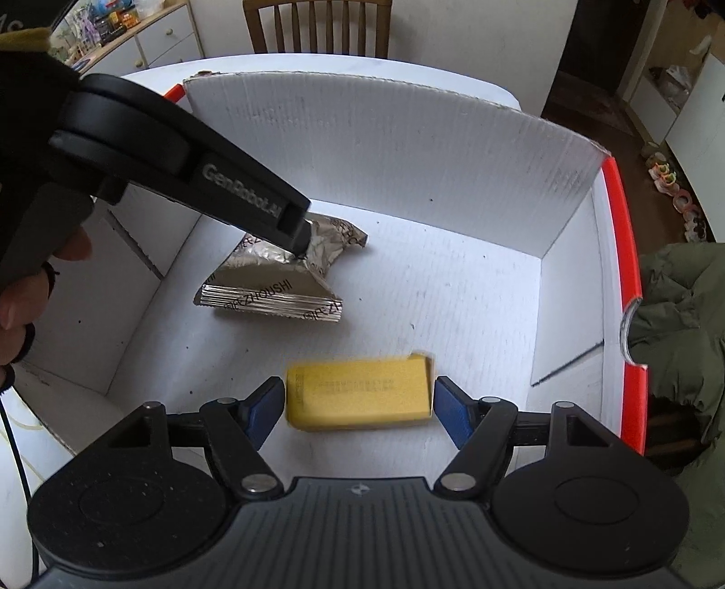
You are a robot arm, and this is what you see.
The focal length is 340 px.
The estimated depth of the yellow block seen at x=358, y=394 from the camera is 15.5cm.
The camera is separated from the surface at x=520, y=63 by 79.7cm.
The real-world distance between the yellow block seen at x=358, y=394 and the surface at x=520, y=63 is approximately 115.8cm.
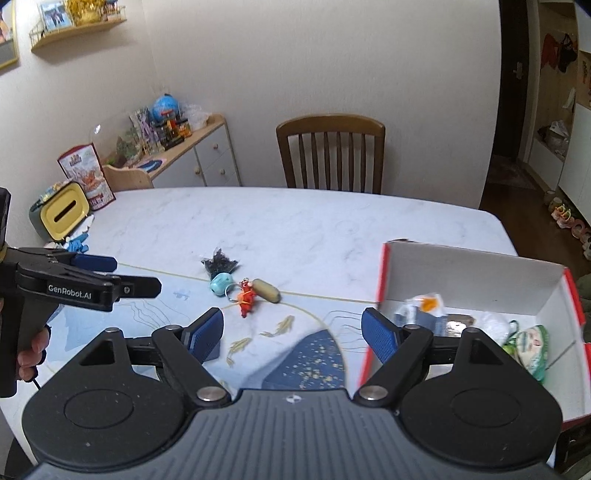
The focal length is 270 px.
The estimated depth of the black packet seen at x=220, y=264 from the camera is 45.6cm.
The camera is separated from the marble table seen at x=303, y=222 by 54.7cm.
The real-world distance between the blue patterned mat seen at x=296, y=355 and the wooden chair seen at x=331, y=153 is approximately 99.2cm.
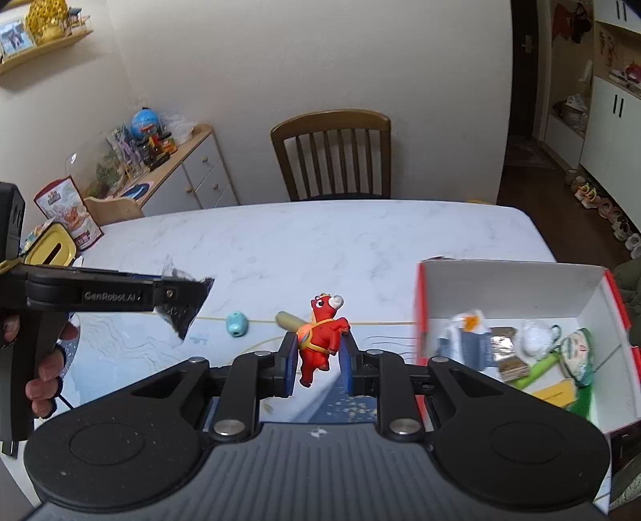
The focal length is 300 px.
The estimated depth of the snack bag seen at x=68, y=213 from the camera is 61.5cm.
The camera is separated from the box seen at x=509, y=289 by 32.1cm.
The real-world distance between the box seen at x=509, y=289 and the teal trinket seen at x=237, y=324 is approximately 37.0cm.
